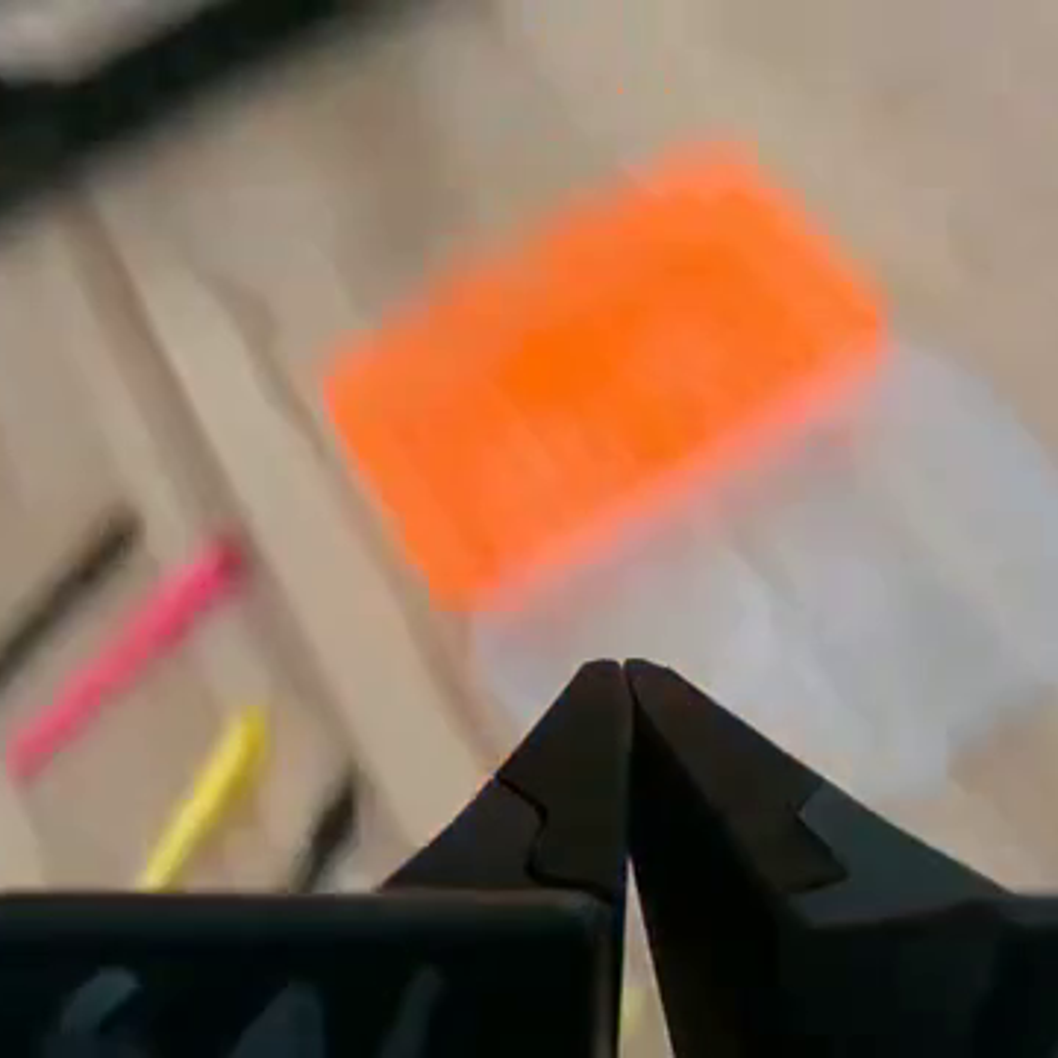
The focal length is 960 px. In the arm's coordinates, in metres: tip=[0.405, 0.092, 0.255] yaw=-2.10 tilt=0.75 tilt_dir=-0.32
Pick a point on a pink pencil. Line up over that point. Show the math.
Pink pencil: at (192, 589)
Spot straight below the gripper: (692, 842)
Gap right in the picture ≈ -0.206 m
Gap up in the picture ≈ 0.104 m
Picture right, in the arm's axes = (cos(yaw), sin(yaw)) = (cos(-2.10), sin(-2.10)) = (-0.505, -0.863)
Picture up, in the arm's axes = (-sin(yaw), cos(yaw)) = (0.863, -0.505)
Move = gap right × picture right + gap up × picture up = -0.206 × (-0.505, -0.863) + 0.104 × (0.863, -0.505) = (0.194, 0.125) m
Goal = tip + move = (0.405, 0.092) + (0.194, 0.125) = (0.599, 0.217) m
Length of the move = √(0.194² + 0.125²) = 0.231 m
Lined up already (within 0.02 m)? 0.231 ≥ 0.02, so no
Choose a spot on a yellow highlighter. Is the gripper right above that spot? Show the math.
Yellow highlighter: at (233, 762)
Spot straight below the gripper: (692, 842)
Gap right in the picture ≈ -0.176 m
Gap up in the picture ≈ 0.030 m
Picture right, in the arm's axes = (cos(yaw), sin(yaw)) = (cos(-2.10), sin(-2.10)) = (-0.505, -0.863)
Picture up, in the arm's axes = (-sin(yaw), cos(yaw)) = (0.863, -0.505)
Move = gap right × picture right + gap up × picture up = -0.176 × (-0.505, -0.863) + 0.030 × (0.863, -0.505) = (0.115, 0.137) m
Goal = tip + move = (0.405, 0.092) + (0.115, 0.137) = (0.520, 0.229) m
Length of the move = √(0.115² + 0.137²) = 0.179 m
Lined up (within 0.02 m)? 0.179 ≥ 0.02, so no
